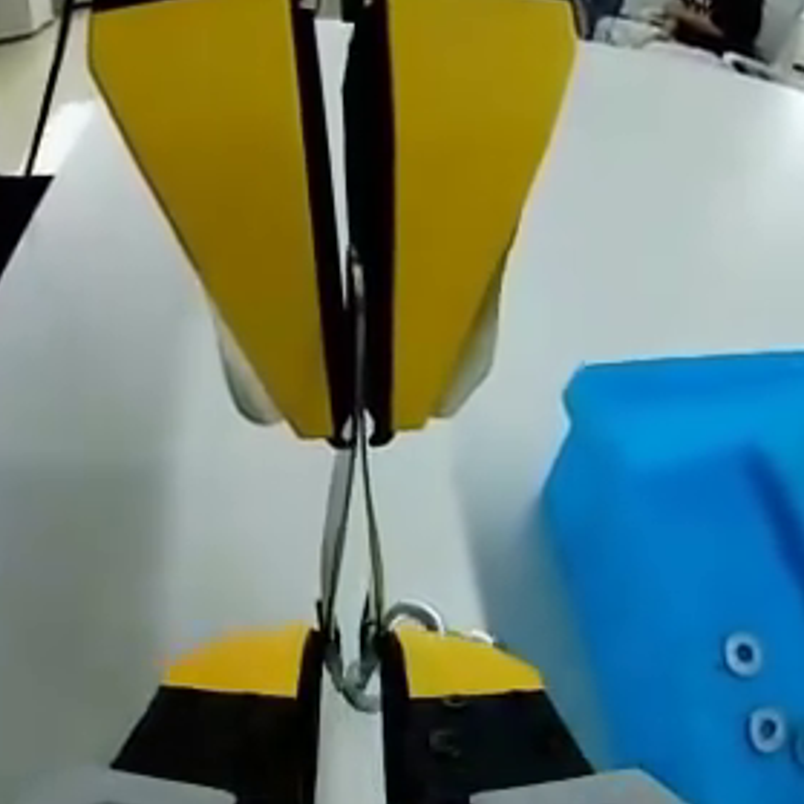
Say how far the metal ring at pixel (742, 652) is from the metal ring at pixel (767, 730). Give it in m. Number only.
0.029
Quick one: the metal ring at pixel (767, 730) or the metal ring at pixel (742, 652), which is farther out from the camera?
metal ring at pixel (742, 652)
